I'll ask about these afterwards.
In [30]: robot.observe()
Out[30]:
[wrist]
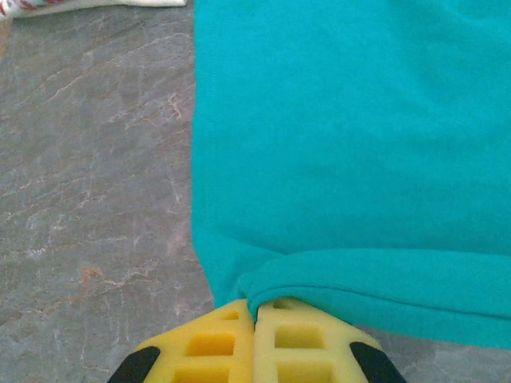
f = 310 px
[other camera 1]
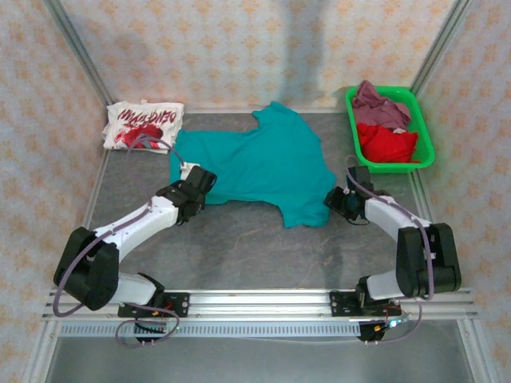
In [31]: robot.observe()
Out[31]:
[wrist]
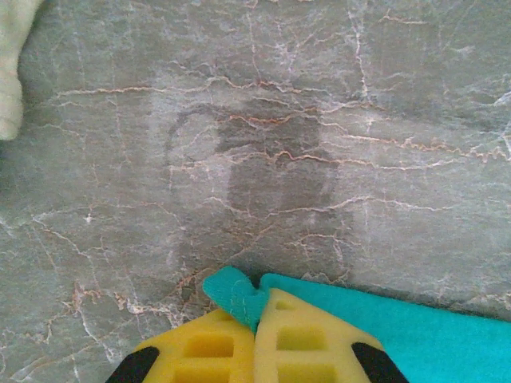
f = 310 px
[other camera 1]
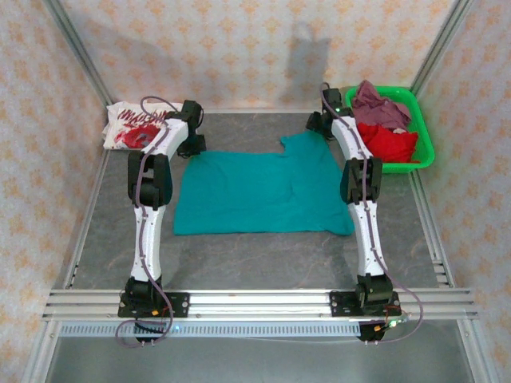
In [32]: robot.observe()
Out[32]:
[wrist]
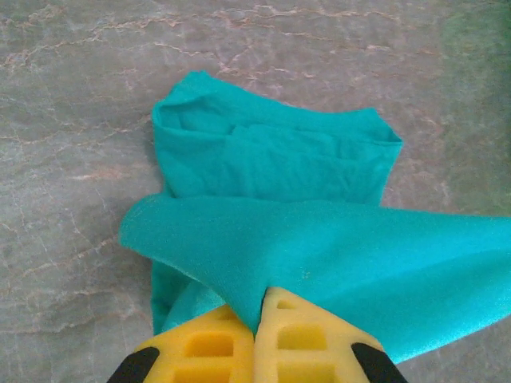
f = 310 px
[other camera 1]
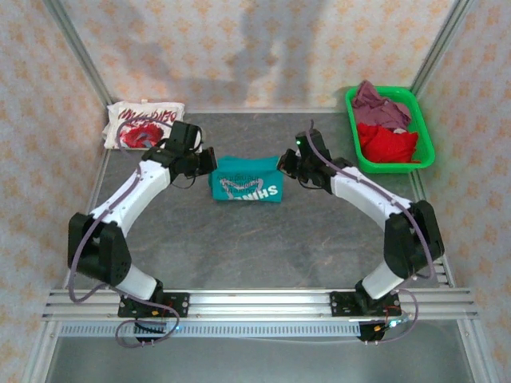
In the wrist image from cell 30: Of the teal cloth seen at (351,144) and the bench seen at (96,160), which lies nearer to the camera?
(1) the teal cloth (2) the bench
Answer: (1) the teal cloth
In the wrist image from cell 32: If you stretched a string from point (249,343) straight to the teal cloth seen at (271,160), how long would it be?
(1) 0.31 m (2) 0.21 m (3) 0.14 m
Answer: (2) 0.21 m
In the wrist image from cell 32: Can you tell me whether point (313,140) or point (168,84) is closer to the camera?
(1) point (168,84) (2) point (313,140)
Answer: (1) point (168,84)
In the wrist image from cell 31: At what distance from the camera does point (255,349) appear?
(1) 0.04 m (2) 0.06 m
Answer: (2) 0.06 m
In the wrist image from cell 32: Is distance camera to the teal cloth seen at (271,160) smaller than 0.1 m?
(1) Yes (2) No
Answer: (2) No
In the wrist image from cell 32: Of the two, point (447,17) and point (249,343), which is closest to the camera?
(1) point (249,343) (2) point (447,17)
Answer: (1) point (249,343)
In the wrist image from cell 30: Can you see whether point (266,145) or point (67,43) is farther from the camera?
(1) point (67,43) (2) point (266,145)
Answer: (1) point (67,43)
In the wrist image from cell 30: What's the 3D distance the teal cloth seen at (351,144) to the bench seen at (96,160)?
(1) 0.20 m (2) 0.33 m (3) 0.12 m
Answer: (1) 0.20 m
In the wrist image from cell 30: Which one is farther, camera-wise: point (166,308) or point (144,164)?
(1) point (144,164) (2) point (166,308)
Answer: (1) point (144,164)
